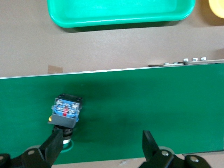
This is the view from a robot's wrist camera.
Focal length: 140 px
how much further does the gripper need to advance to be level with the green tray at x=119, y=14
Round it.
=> Around 11 centimetres to go.
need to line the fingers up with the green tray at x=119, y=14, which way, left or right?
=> Right, judging by the image.
